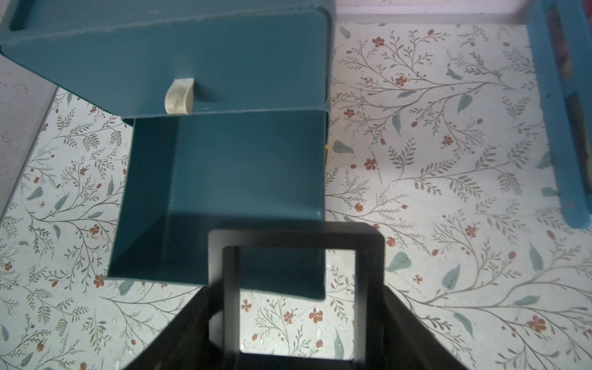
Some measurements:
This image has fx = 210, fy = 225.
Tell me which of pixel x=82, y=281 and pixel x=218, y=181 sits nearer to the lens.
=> Pixel x=218, y=181.
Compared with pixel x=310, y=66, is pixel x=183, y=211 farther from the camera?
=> Yes.
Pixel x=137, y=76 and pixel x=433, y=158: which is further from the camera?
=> Pixel x=433, y=158.
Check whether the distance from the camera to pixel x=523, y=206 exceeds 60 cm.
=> No.
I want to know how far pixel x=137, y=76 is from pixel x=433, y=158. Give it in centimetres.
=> 33.2 cm.
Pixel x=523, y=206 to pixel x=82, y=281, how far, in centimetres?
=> 63.0 cm.
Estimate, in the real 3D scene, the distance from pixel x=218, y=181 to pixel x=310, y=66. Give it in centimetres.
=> 16.5 cm.
